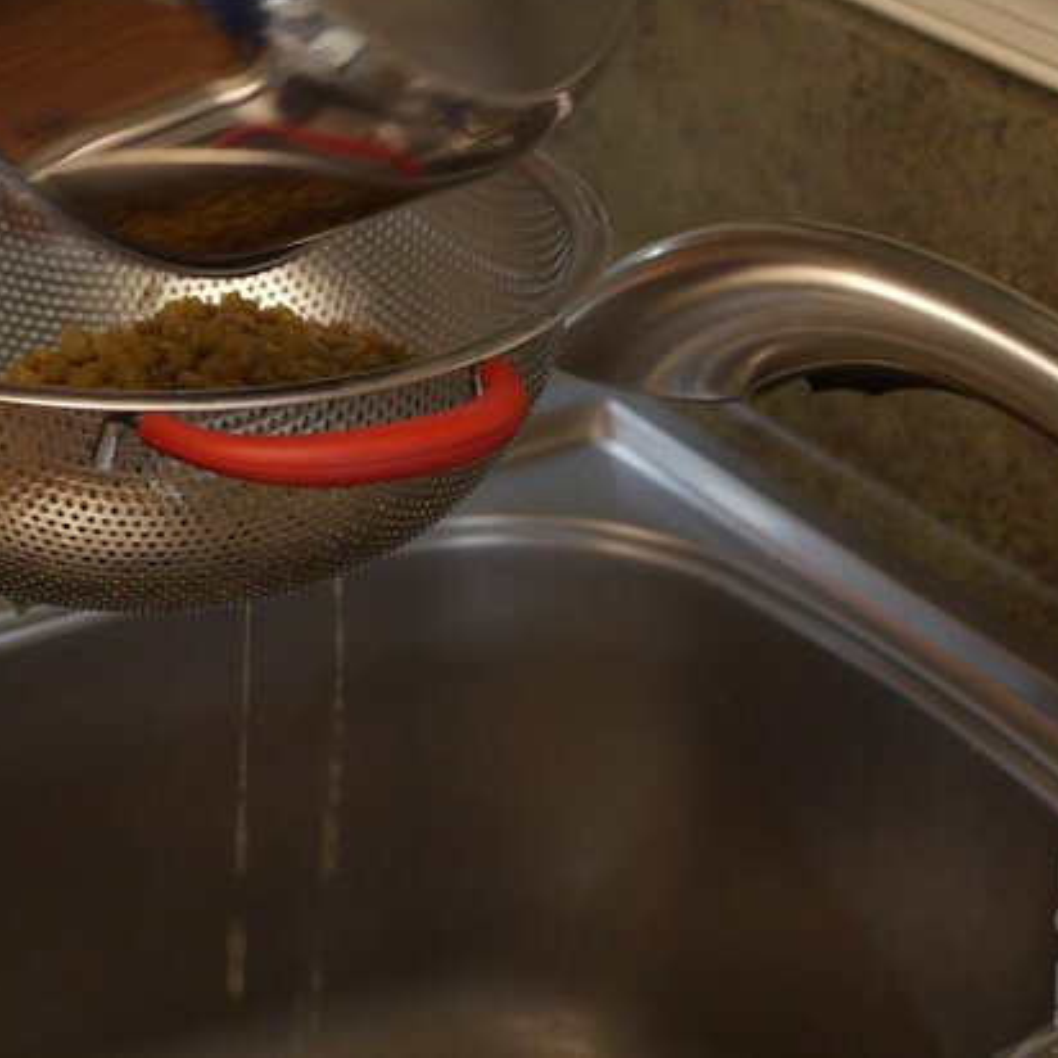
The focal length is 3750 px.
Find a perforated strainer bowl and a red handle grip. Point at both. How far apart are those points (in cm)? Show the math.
Perforated strainer bowl: pixel (109, 473), depth ≈ 91.8 cm
Red handle grip: pixel (358, 445), depth ≈ 88.5 cm
Gap across the image ≈ 6.0 cm
Depth gap = 91.8 - 88.5 = 3.3 cm
Straight-line distance = √(gap across the image² + depth gap²) = √(6.0² + 3.3²) = 6.8 cm
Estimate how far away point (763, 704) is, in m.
1.140
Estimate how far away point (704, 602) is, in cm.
115.0
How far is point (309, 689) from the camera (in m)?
1.159
